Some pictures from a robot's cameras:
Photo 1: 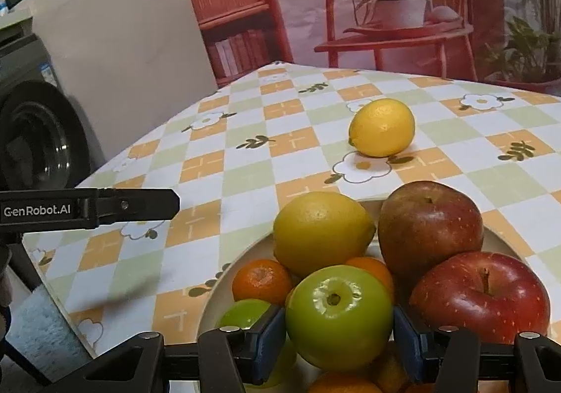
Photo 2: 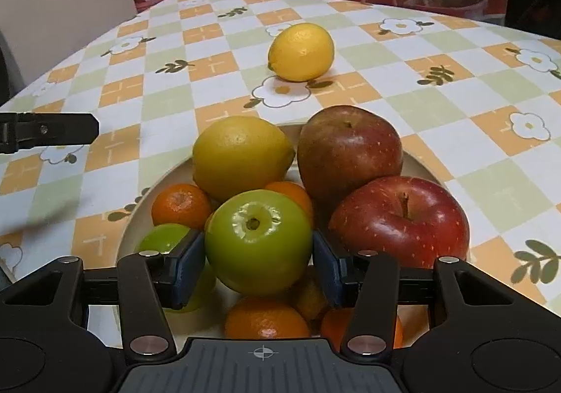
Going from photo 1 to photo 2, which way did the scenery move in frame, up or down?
up

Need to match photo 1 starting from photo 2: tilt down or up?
up

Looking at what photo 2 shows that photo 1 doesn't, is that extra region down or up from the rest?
down

